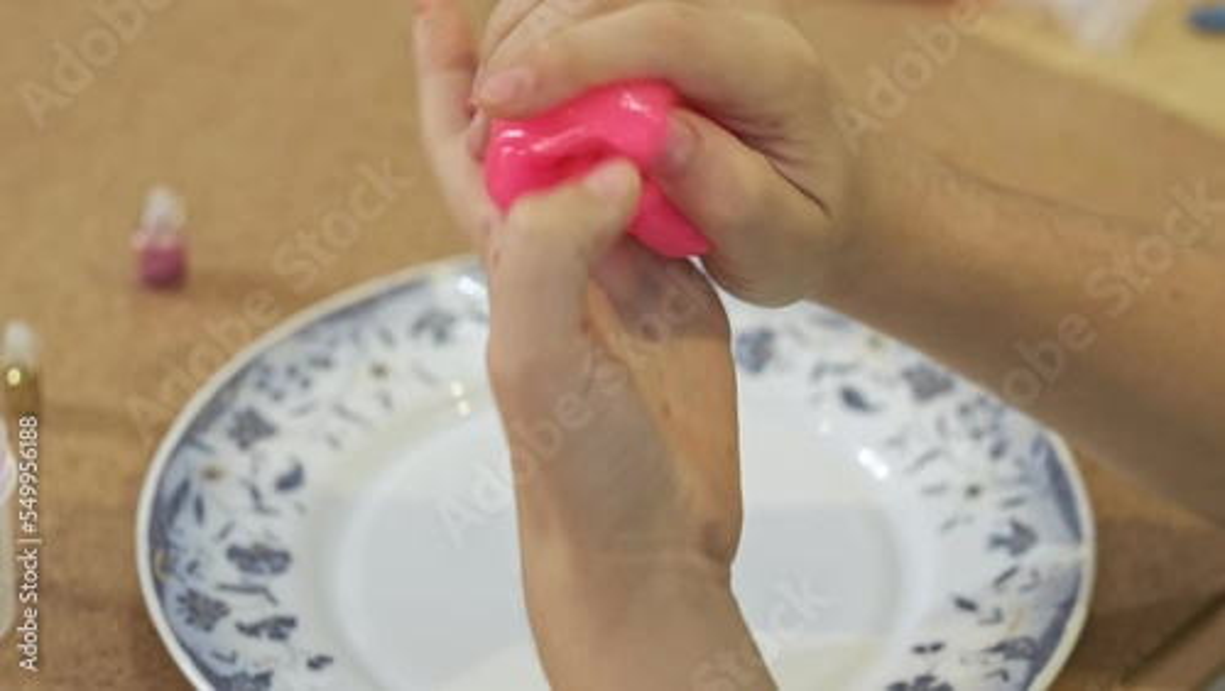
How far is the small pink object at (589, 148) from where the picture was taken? 67 cm
